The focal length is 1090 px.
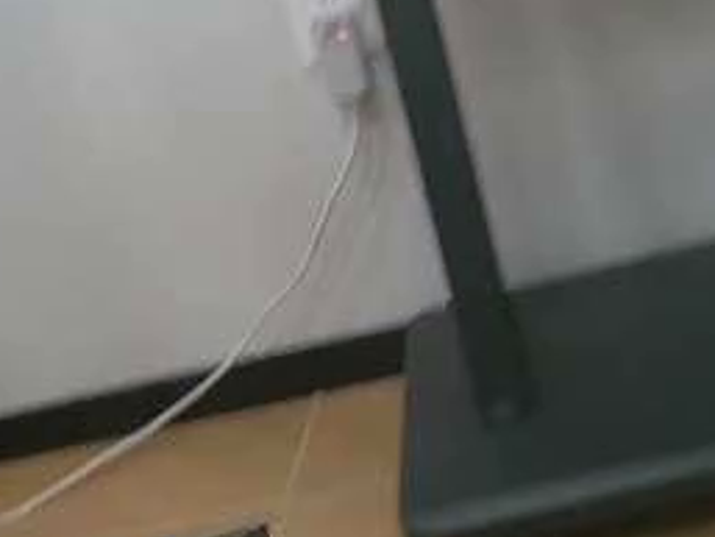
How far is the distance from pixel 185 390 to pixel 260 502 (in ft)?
0.80

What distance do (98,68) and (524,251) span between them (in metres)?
0.48

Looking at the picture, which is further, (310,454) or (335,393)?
(335,393)

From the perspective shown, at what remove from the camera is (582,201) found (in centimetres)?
113.7

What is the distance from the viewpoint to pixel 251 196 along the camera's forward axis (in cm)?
117.3

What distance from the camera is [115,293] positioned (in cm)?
122.6

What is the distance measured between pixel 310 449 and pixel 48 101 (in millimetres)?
449

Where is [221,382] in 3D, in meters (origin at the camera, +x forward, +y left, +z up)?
(1.231, 0.149, -0.127)

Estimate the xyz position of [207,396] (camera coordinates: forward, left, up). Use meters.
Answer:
(1.237, 0.165, -0.144)

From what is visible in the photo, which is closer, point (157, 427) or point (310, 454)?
point (310, 454)

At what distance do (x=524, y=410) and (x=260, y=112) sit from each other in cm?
46.6

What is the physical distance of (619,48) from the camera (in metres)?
1.09

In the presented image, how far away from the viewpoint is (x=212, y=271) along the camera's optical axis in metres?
1.21

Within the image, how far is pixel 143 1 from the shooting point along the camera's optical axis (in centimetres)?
112.2

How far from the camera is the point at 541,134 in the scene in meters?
1.12

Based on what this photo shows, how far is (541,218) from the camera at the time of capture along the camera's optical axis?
3.765 feet

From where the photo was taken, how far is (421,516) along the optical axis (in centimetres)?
75.4

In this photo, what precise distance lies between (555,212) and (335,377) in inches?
11.94

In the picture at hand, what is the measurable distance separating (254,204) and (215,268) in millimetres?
85

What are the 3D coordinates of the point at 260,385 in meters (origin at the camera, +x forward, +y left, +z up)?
(1.226, 0.106, -0.130)
